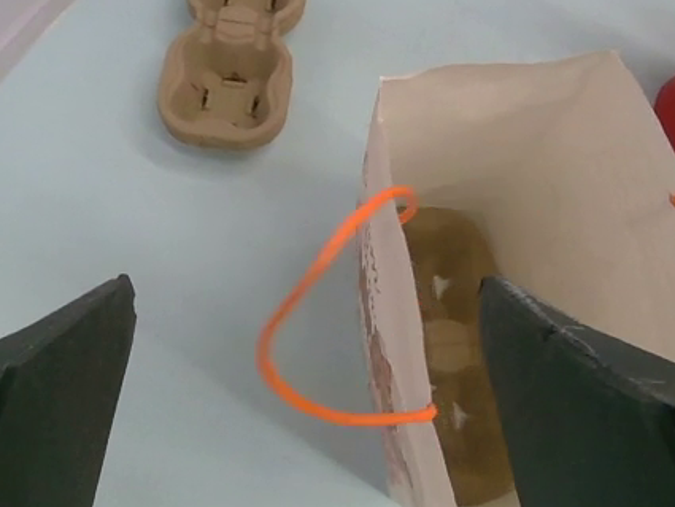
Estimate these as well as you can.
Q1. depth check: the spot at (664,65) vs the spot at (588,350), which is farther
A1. The spot at (664,65)

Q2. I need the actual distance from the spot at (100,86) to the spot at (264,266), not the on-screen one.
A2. 0.229m

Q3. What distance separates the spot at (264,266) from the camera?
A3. 0.519m

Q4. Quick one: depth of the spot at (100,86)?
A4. 0.553m

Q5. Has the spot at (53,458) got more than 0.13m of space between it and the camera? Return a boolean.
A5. False

